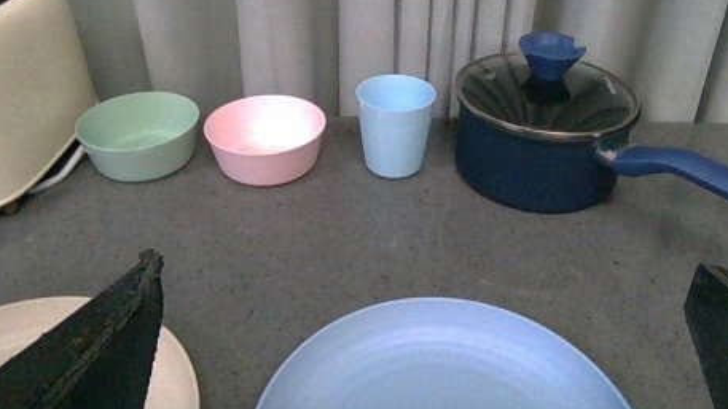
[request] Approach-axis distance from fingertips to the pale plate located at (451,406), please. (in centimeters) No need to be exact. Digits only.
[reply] 18
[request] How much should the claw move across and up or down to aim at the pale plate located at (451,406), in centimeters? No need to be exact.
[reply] right by 4 and down by 27
